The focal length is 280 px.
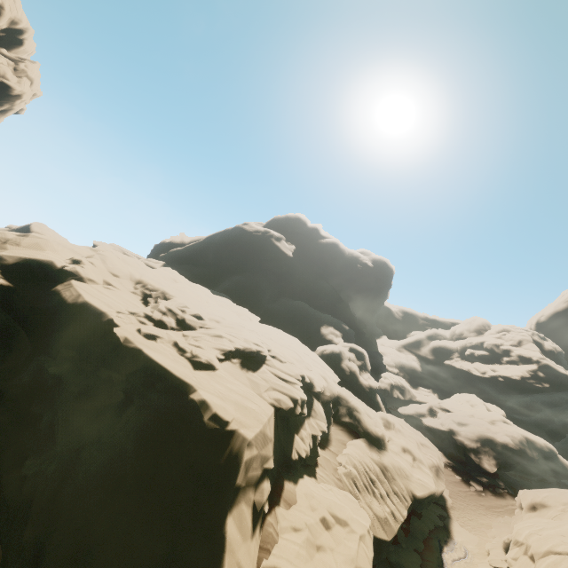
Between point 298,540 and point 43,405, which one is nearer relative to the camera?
point 298,540

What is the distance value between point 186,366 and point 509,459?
40.6 m

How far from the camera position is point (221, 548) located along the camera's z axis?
9773 mm

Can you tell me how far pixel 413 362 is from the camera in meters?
71.1

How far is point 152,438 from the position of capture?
37.3 ft

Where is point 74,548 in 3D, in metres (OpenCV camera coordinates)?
(-6.58, 8.30, 8.90)

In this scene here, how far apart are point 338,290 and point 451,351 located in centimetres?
3597

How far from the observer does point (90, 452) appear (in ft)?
36.7

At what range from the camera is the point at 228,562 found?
9648 mm

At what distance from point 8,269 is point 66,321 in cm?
469

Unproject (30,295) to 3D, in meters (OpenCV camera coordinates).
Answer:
(-13.54, 0.64, 15.17)

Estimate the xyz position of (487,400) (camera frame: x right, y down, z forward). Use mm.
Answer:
(41574, 23822, 57969)

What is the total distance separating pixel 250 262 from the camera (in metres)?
53.3

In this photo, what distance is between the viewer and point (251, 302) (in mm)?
46812

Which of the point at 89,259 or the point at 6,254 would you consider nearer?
the point at 6,254

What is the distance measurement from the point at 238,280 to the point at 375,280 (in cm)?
3207

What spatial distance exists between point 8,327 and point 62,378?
233 inches

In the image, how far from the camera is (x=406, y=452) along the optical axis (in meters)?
25.1

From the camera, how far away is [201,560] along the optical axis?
30.7 feet

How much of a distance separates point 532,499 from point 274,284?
40.0 meters

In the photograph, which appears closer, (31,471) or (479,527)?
(31,471)

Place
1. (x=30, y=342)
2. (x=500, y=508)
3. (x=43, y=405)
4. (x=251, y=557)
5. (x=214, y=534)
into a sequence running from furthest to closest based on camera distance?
(x=500, y=508)
(x=30, y=342)
(x=43, y=405)
(x=251, y=557)
(x=214, y=534)

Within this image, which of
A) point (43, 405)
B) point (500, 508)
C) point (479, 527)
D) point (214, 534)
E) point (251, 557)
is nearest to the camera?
point (214, 534)
